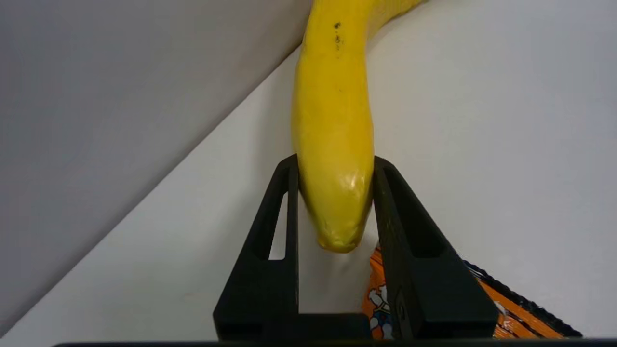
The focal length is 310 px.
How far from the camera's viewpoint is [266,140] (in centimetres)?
18.7

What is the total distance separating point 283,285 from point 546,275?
5.42 inches

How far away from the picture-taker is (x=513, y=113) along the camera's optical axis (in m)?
0.178

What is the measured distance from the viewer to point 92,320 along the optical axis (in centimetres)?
15.5

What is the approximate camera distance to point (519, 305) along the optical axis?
118mm

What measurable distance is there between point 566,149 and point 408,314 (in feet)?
0.513

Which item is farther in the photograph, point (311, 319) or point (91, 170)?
point (91, 170)

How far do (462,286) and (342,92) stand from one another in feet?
0.271

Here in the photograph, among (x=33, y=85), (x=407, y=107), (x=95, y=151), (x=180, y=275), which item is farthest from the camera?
(x=407, y=107)

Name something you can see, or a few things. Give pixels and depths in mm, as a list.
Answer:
- banana [332, 126]: 119 mm

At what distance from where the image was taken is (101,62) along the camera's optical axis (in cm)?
11.3

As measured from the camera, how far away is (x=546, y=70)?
18.8 centimetres

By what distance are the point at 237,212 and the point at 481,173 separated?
0.134 metres

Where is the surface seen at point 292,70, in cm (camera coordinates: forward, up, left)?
(20.6, 7.0, 1.0)

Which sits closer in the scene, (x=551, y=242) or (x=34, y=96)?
(x=34, y=96)

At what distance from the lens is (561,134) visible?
17.0 centimetres

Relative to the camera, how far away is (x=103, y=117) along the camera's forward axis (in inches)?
5.00

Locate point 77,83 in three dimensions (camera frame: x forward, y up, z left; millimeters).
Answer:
(111, 33, 83)
